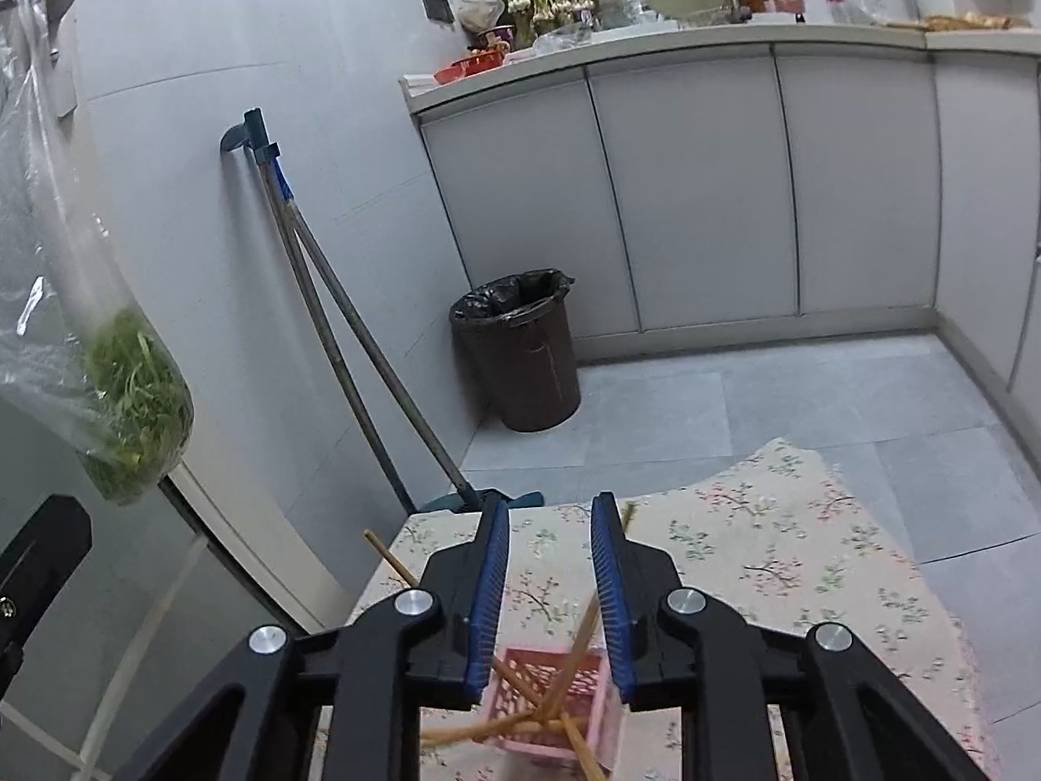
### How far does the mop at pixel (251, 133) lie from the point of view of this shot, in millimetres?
416 mm or so.

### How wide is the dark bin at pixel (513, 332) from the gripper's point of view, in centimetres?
Probably around 22.1 cm.

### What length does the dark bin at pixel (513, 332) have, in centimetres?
I'd put the dark bin at pixel (513, 332) at 36.3 cm.

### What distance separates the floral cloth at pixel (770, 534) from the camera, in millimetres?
Looks like 409 mm.

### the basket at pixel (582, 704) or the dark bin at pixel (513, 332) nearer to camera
The basket.

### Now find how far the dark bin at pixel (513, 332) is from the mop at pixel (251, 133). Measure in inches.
Straight line: 24.6 in.

